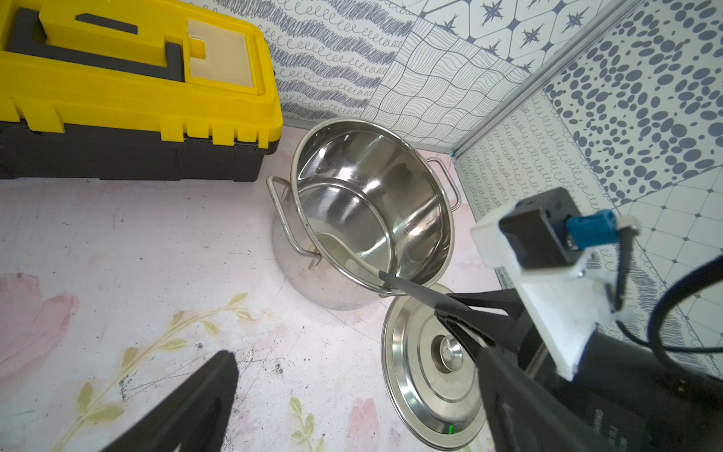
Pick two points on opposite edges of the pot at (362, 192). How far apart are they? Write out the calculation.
True size ≈ 25.0 cm
Opposite edges: (335, 119), (388, 295)
Size in the image = √((388 − 335)² + (295 − 119)²) = 184 px
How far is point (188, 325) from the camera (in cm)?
33.9
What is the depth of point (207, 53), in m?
0.312
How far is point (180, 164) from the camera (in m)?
0.367
